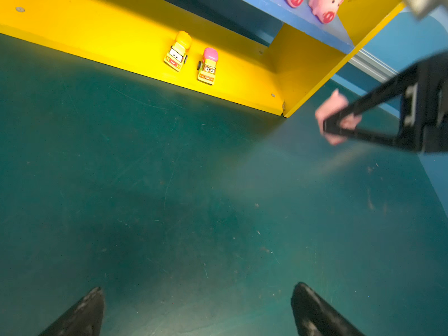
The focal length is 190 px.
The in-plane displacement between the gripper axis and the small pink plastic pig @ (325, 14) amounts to 7in right and 6in up.
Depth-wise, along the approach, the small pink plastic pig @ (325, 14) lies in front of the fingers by 10in.
